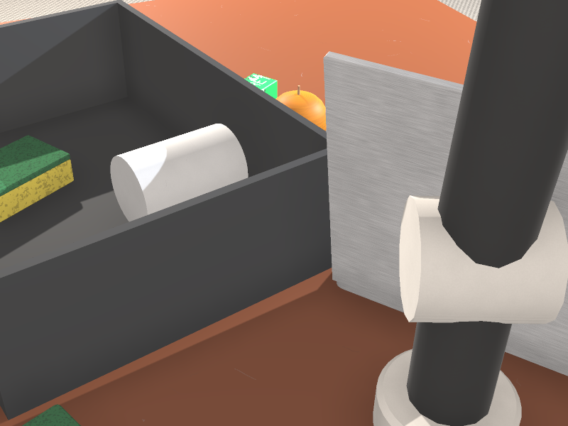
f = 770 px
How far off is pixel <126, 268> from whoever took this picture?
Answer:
0.533 metres.
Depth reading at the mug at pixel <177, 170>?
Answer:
0.666 metres.
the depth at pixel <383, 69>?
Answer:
0.484 metres.
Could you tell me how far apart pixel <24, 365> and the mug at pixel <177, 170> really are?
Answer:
0.219 metres.
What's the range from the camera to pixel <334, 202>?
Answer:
0.586 metres.
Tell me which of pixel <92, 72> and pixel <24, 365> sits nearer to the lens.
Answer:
Pixel <24, 365>.
